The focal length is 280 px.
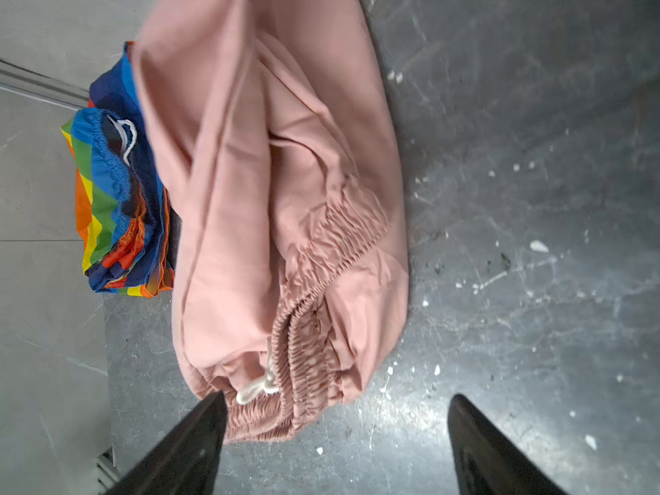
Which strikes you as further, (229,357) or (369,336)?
(229,357)

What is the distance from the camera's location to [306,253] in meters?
0.18

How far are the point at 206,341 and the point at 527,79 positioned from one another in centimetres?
27.0

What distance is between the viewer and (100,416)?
62.2cm

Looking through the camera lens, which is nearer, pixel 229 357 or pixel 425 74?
pixel 425 74

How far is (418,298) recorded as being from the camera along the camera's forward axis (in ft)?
0.67

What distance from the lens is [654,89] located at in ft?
0.43

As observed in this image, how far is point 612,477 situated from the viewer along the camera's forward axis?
0.15 meters

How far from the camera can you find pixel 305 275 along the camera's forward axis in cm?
17.6

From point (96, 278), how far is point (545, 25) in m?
0.61

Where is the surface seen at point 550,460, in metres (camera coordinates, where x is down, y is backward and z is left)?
(0.119, -0.161, -0.132)

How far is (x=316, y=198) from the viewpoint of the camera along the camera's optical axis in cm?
18.9

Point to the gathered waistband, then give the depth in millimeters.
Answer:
(322, 265), 175 millimeters

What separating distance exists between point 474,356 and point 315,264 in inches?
4.79

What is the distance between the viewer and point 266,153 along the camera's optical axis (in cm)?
18.5

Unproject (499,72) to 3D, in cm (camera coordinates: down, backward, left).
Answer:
(-10.2, -16.9, -10.6)

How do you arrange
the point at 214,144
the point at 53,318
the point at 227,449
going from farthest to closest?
the point at 53,318, the point at 227,449, the point at 214,144

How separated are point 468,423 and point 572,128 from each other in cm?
16.3
